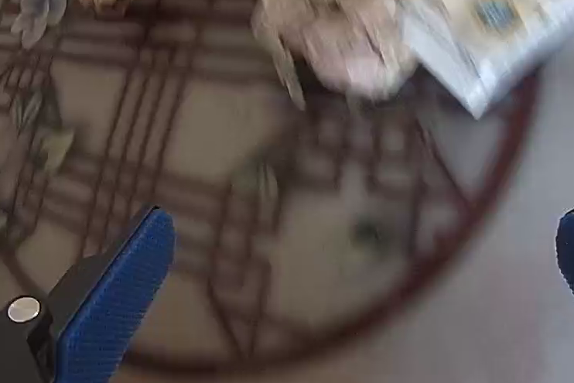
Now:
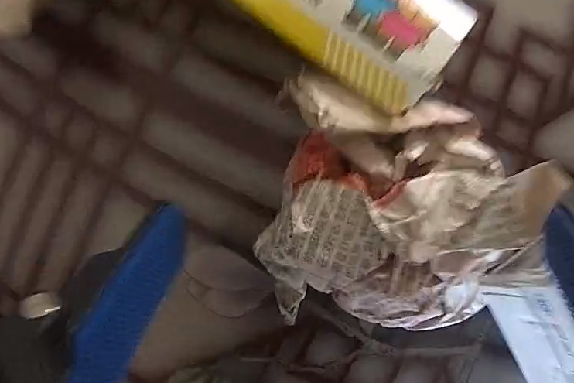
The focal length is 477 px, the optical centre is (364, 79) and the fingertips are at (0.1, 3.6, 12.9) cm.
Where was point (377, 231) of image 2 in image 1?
out of view
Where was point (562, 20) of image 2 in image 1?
out of view
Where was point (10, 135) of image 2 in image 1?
[119, 76]
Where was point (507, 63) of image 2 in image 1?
out of view
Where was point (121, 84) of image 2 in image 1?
[183, 22]
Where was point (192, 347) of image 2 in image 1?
[245, 152]
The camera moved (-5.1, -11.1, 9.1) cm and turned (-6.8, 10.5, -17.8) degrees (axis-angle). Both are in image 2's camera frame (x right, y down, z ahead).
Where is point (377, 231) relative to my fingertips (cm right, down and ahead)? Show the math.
In image 1: out of view, so can't triangulate
Depth ≈ 10.4 cm
Right of the camera = (x - centre x) × depth / focal length = (377 - 364) × 10.4 / 477 = 0.3 cm
Down from the camera = (y - centre y) × depth / focal length = (231 - 79) × 10.4 / 477 = 3.3 cm
From the fingertips = (right, down, depth) - fingertips = (0.3, 3.3, 10.4) - (0.1, 3.6, 12.9) = (0.2, -0.3, -2.5) cm
Is that point where the fingertips would close? yes
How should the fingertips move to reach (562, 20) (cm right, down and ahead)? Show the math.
In image 1: out of view, so can't triangulate
Depth ≈ 19.6 cm
Right of the camera ≈ 8.7 cm
Down from the camera ≈ -2.6 cm
From the fingertips = (right, down, depth) - fingertips = (8.7, -2.6, 19.6) - (0.1, 3.6, 12.9) = (8.6, -6.2, 6.7) cm
Is that point where the fingertips would close? no
